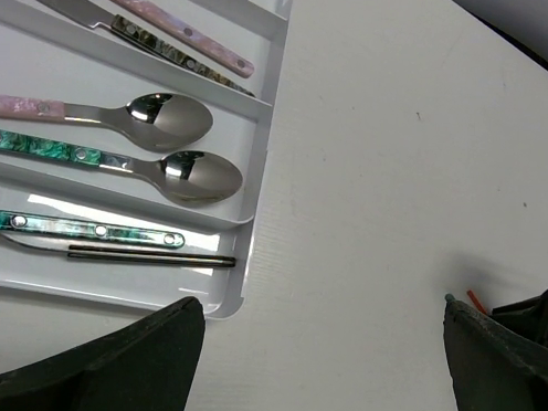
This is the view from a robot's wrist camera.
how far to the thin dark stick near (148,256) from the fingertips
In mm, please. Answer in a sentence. The separation between the fingertips and the thin dark stick near (148,256) measures 211 millimeters.
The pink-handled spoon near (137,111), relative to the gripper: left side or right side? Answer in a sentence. To grasp the pink-handled spoon near (137,111), the jaws have to slide left.
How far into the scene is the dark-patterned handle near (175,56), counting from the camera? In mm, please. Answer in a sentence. By my estimate, the dark-patterned handle near (175,56) is 333 millimeters from the camera.
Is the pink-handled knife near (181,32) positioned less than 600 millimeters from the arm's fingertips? Yes.
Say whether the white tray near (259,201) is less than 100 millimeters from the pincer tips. No.
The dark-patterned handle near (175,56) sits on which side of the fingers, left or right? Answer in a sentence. With the gripper as reference, the dark-patterned handle near (175,56) sits to the left.
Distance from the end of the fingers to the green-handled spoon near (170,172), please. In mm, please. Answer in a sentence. The green-handled spoon near (170,172) is located 219 millimeters from the end effector's fingertips.
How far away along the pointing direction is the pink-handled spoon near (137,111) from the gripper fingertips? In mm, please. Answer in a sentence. The axial distance from the jaws to the pink-handled spoon near (137,111) is 195 millimeters.
